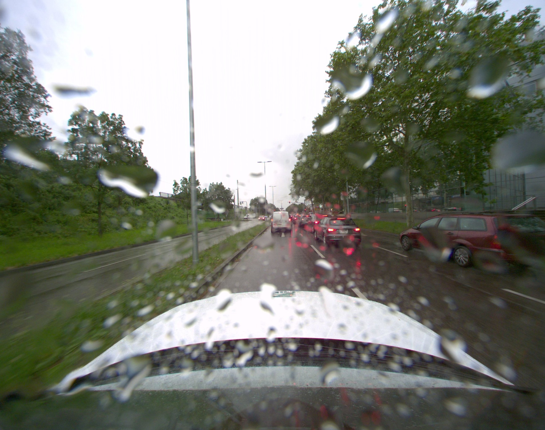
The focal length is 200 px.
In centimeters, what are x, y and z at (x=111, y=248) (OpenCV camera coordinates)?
(-942, 197, 1164)

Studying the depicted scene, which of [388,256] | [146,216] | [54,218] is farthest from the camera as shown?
[146,216]

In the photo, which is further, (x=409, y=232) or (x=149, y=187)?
(x=149, y=187)

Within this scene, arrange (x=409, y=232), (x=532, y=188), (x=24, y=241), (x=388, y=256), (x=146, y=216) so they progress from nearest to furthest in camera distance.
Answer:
1. (x=388, y=256)
2. (x=409, y=232)
3. (x=24, y=241)
4. (x=146, y=216)
5. (x=532, y=188)

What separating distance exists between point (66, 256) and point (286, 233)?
12885mm

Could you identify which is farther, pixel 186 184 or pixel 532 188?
pixel 532 188

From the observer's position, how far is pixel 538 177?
30582mm

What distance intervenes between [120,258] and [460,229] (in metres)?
16.1

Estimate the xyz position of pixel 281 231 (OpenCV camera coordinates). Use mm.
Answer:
(396, 1510, 17343)

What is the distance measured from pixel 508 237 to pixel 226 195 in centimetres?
4241

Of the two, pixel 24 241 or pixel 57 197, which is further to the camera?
pixel 57 197

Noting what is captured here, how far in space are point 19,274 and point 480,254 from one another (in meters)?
14.9

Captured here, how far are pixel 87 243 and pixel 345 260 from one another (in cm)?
1567

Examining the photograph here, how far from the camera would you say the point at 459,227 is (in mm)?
6190

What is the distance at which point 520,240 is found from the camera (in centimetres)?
458

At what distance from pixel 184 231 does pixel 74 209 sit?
35.5 ft

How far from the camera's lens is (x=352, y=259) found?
9.05m

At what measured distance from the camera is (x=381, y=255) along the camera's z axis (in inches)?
286

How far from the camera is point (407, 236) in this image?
8258 mm

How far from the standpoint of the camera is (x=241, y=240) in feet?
33.1

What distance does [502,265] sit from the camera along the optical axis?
480 cm

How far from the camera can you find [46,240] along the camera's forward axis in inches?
538

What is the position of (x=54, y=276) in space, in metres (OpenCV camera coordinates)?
(-9.66, 2.69, 8.87)
